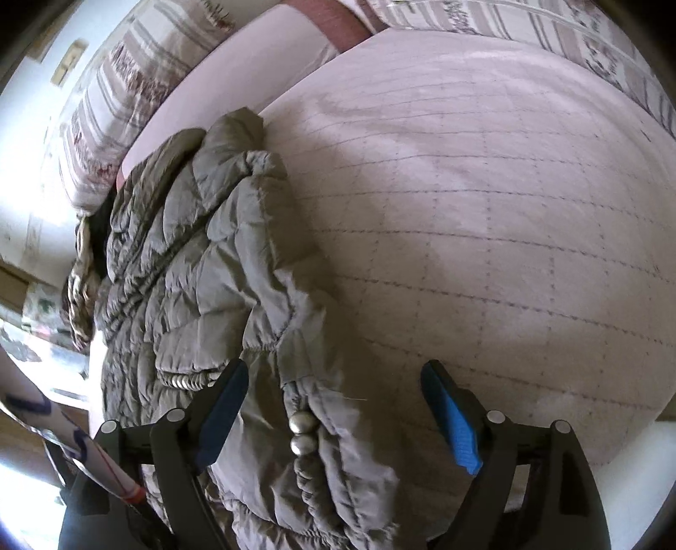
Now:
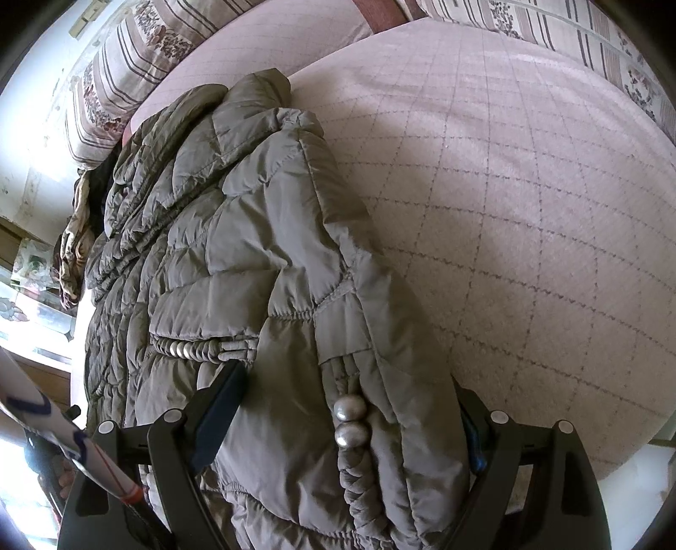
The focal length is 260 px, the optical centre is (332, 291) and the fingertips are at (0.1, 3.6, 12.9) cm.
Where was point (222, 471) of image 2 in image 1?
[218, 482]
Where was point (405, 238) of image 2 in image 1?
[360, 266]
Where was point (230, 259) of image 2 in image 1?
[213, 301]
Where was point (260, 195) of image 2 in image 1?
[232, 242]
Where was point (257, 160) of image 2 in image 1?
[230, 207]
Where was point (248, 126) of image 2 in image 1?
[222, 172]
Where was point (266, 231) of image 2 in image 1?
[240, 275]
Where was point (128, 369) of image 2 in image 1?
[141, 402]
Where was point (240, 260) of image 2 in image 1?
[221, 302]
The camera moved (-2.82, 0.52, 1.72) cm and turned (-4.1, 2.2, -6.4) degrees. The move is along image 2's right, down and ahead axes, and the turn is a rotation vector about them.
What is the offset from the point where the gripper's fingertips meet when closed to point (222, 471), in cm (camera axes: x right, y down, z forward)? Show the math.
Match in image 1: (218, 482)
Lens distortion: too large to triangulate
Depth by eye: about 10.8 cm
Right of the camera: about -6.0 cm
Down from the camera: about 9.9 cm
Offset = (right, down, depth) - fingertips = (-6.0, 9.9, 10.8) - (0.1, 3.6, 12.9) = (-6.1, 6.3, -2.1) cm
Is that point where the fingertips would close? no
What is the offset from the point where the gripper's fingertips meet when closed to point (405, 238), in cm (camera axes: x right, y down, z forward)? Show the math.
Match in image 1: (360, 266)
Lens distortion: small
With the camera's turn undone = (360, 266) rotated by (4.1, -2.2, 6.4) degrees = (354, 250)
Parallax in x = 354 - 405 = -51 px
Pixels from centre = 354 - 332 = 22 px
Depth = (focal length * move right - pixels from centre * move ahead) / parallax = (260 * (-2.82) - 22 * 1.72) / (-51) = (-733.2 - 37.84) / (-51) = -771.04 / (-51) = 15.1 cm
Right of the camera: about 4.4 cm
Down from the camera: about -3.2 cm
Offset = (right, down, depth) - fingertips = (4.4, -3.2, 15.1) - (0.1, 3.6, 12.9) = (4.3, -6.8, 2.2) cm
Is that point where the fingertips would close? no
